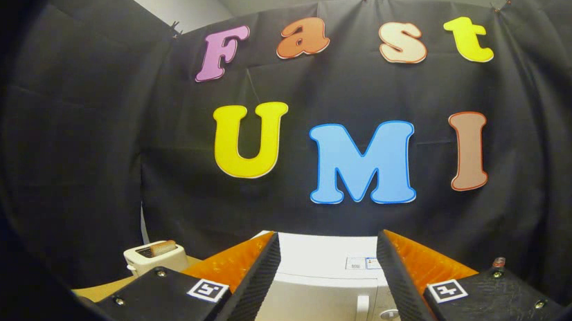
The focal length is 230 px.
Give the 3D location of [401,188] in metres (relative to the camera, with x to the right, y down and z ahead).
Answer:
(0.344, 0.104, 0.616)

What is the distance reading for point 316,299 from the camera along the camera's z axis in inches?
13.56

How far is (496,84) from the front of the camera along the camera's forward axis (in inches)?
19.89

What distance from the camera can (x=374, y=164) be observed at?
25.56 inches

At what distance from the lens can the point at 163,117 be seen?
3.176ft

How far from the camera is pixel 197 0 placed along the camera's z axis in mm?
1499

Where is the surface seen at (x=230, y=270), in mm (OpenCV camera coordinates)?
(-33, 67, 107)

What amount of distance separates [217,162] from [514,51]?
1.358 m

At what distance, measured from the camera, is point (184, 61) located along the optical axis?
992 mm

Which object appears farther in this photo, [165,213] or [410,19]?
[165,213]

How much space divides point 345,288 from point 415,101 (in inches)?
25.37

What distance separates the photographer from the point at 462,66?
560 mm

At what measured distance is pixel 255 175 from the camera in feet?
2.589

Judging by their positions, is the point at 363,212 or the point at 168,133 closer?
the point at 363,212

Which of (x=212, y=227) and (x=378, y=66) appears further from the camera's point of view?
(x=212, y=227)

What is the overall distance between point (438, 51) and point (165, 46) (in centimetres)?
139.4

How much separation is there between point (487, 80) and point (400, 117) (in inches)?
16.00

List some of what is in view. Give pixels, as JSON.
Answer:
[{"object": "white vertical handle", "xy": [361, 314]}, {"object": "cream toaster", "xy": [155, 257]}, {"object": "round knob", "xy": [389, 315]}]
